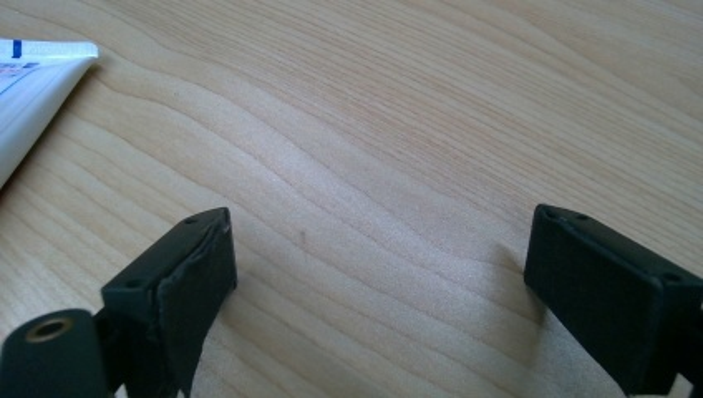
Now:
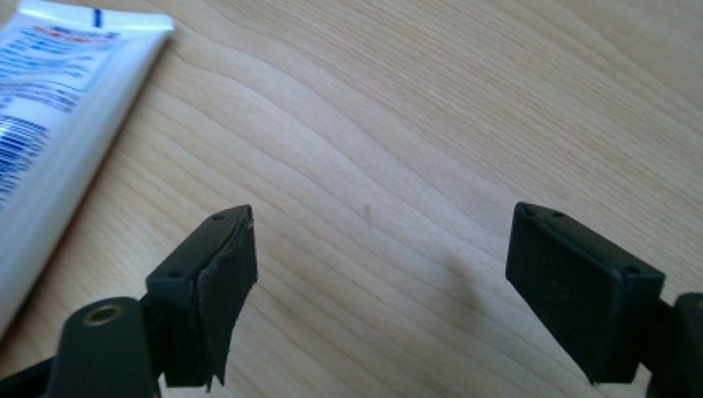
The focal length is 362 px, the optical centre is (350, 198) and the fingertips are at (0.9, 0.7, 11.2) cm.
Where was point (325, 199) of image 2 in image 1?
[254, 226]
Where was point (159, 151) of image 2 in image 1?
[69, 183]
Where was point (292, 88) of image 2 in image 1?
[225, 110]
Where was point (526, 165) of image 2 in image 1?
[486, 175]
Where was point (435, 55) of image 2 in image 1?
[381, 68]
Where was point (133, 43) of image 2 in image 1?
[47, 70]
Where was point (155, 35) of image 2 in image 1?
[75, 62]
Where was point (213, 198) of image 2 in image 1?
[124, 232]
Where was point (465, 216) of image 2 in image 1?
[417, 236]
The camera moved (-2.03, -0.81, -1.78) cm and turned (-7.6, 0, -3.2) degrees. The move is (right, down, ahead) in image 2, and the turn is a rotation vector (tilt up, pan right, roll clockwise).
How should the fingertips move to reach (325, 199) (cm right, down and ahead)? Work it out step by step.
In image 1: (254, 226)
Lens distortion: small
Without the rotation = (254, 226) rotated by (7.6, 0, 3.2) degrees = (254, 173)
Shift in x = 254 − 325 = -71 px
Pixels from centre = 254 − 350 = -96 px
Depth = (focal length × move right − pixels from centre × move ahead) / shift = (362 × (-2.03) − (-96) × (-1.78)) / (-71) = (-734.86 − 170.88) / (-71) = -905.74 / (-71) = 12.8 cm
Right of the camera = (x − centre x) × depth / focal length = (325 − 350) × 12.8 / 362 = -0.9 cm
Down from the camera = (y − centre y) × depth / focal length = (199 − 198) × 12.8 / 362 = 0.0 cm
Offset = (right, down, depth) − fingertips = (-0.9, 0.0, 12.8) − (0.9, 0.7, 11.2) = (-1.8, -0.7, 1.6) cm
Would closing now pinch that exact spot? no
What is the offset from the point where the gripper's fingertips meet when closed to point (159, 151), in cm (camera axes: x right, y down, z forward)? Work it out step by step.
In image 1: (69, 183)
Lens distortion: small
Without the rotation = (69, 183) rotated by (7.6, 0, 3.2) degrees = (67, 118)
Shift in x = 67 − 159 = -92 px
Pixels from centre = 67 − 350 = -283 px
Depth = (focal length × move right − pixels from centre × move ahead) / shift = (362 × (-2.03) − (-283) × (-1.78)) / (-92) = (-734.86 − 503.74) / (-92) = -1238.6 / (-92) = 13.5 cm
Right of the camera = (x − centre x) × depth / focal length = (159 − 350) × 13.5 / 362 = -7.1 cm
Down from the camera = (y − centre y) × depth / focal length = (151 − 198) × 13.5 / 362 = -1.8 cm
Offset = (right, down, depth) − fingertips = (-7.1, -1.8, 13.5) − (0.9, 0.7, 11.2) = (-8.0, -2.5, 2.3) cm
Would closing now pinch that exact spot? no
